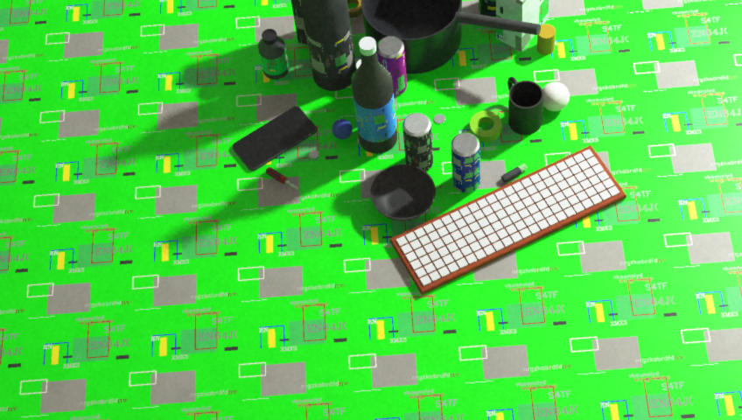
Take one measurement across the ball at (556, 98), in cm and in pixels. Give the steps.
Real size: about 5.4 cm
Edges: (556, 82), (556, 110)
Size in pixels = 110 - 82 = 28 px
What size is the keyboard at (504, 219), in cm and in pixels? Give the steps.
Real size: about 43.2 cm
Edges: (405, 267), (608, 170)
Size in pixels = sqrt((608 - 405)^2 + (267 - 170)^2) = 225 px
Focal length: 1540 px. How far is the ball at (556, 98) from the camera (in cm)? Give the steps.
Depth = focal length * real size / size in pixels = 1540 * 5.4 / 28 = 297.0 cm
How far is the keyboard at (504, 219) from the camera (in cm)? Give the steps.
Depth = focal length * real size / size in pixels = 1540 * 43.2 / 225 = 295.7 cm
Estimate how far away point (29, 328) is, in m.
2.839
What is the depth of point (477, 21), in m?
2.992
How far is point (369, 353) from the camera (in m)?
2.766
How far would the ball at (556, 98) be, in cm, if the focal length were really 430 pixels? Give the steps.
Depth = focal length * real size / size in pixels = 430 * 5.4 / 28 = 82.9 cm
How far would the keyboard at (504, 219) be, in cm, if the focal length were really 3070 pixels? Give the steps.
Depth = focal length * real size / size in pixels = 3070 * 43.2 / 225 = 589.4 cm
